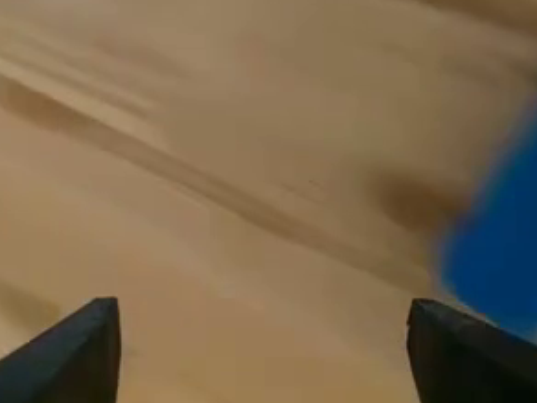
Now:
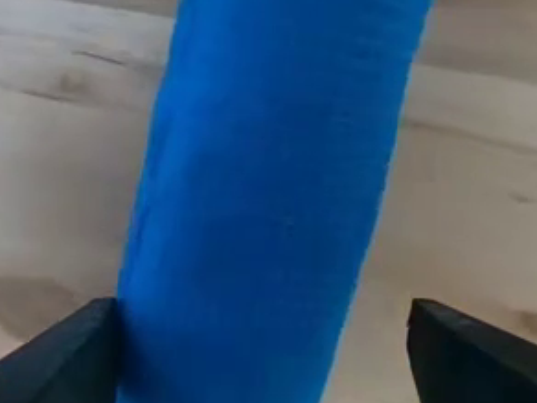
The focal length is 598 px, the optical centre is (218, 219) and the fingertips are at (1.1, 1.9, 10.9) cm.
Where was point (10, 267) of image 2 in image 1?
[397, 169]
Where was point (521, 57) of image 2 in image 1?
out of view
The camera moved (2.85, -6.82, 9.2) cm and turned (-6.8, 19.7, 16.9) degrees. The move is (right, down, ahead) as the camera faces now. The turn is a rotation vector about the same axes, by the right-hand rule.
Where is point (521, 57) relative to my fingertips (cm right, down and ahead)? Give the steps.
In image 1: out of view, so can't triangulate
Depth ≈ 11.2 cm
Right of the camera = (x − centre x) × depth / focal length = (521 − 218) × 11.2 / 598 = 5.7 cm
Down from the camera = (y − centre y) × depth / focal length = (57 − 219) × 11.2 / 598 = -3.0 cm
Offset = (right, down, depth) − fingertips = (5.7, -3.0, 11.2) − (1.1, 1.9, 10.9) = (4.6, -4.9, 0.3) cm
Between the fingers? no
